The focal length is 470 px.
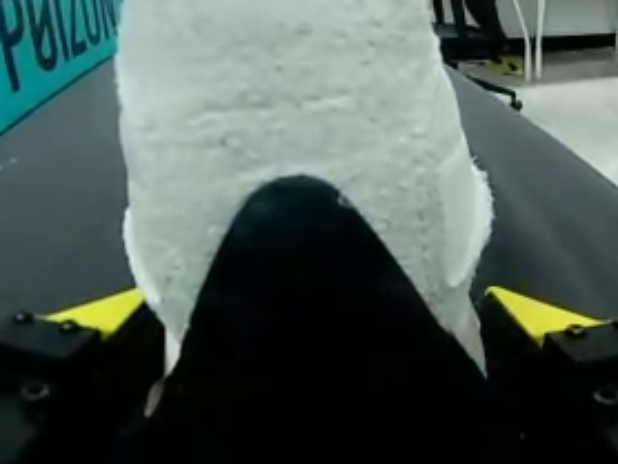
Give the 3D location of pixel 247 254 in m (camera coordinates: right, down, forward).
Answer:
(-0.009, 0.003, 0.068)

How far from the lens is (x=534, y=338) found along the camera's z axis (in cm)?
8.3

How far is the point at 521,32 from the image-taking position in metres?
2.976

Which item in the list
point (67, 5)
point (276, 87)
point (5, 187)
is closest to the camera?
point (276, 87)

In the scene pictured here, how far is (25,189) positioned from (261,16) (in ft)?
0.814

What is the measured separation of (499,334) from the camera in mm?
98

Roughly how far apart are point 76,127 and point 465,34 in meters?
2.048

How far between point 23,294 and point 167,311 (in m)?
0.123

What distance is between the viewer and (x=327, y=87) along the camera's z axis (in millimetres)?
66

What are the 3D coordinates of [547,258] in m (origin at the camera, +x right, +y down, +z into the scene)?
(0.086, 0.013, 0.155)

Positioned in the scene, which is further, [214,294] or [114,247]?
[114,247]

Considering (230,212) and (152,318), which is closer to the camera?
(230,212)

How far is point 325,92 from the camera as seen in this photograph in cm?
6.6

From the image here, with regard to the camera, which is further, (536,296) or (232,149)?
(536,296)

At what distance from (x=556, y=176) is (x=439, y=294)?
0.532 feet

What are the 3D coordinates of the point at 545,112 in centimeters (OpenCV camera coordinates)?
(125.9, -58.8, 220.1)

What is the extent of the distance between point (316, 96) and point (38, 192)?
0.781 feet

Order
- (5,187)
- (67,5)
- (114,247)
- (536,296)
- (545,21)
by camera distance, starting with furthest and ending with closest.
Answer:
(545,21), (67,5), (5,187), (114,247), (536,296)

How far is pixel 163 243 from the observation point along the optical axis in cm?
7.5

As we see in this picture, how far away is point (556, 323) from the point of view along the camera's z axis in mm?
89

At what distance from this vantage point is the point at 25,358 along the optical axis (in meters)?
0.068

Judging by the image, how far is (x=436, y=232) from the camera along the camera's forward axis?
0.241ft

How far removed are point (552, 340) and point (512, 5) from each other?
338.2 cm
